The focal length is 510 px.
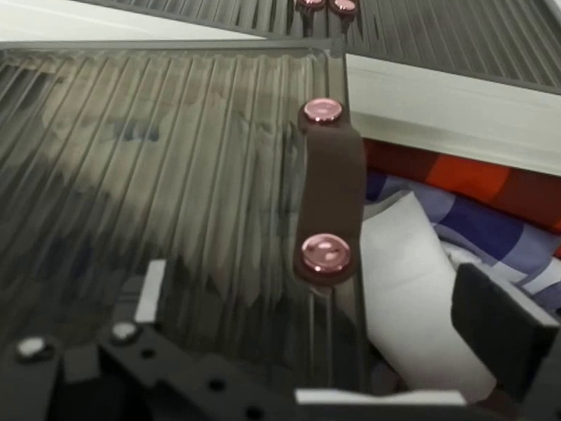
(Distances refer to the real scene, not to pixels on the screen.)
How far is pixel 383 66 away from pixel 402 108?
43 mm

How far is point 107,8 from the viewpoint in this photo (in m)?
0.339

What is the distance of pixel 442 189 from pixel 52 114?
24.2 centimetres

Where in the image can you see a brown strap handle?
(332,179)

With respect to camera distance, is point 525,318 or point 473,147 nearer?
point 525,318

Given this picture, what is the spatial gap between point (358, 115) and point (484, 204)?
10.5 centimetres

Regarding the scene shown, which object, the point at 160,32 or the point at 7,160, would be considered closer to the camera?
the point at 7,160

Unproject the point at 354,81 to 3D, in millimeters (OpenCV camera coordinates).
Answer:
(45, -81, 330)

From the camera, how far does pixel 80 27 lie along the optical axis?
12.52 inches

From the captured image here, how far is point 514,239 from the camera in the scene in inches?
13.57

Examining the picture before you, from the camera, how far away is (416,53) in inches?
14.48

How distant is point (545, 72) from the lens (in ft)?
1.244

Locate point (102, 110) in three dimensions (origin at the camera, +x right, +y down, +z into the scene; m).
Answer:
(-0.100, -0.056, 0.279)

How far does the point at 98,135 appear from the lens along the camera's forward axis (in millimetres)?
265

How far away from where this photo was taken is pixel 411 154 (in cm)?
32.9

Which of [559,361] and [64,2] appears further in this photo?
[64,2]

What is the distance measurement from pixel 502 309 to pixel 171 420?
0.094 metres

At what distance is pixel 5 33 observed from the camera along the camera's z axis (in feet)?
0.973
